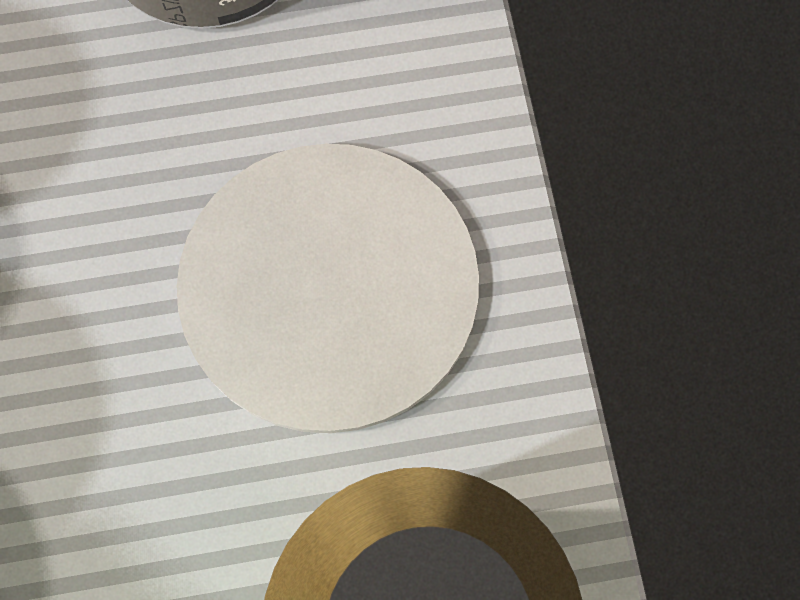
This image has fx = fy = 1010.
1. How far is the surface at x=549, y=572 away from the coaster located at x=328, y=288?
13.2 centimeters
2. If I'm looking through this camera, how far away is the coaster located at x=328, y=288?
28.6 centimeters
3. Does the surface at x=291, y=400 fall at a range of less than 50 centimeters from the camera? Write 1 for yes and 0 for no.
1
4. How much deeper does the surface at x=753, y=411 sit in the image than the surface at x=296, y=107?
76.3 centimeters
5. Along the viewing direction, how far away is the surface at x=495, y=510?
17.7 centimeters
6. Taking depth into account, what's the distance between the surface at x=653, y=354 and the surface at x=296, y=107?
84.8 centimeters
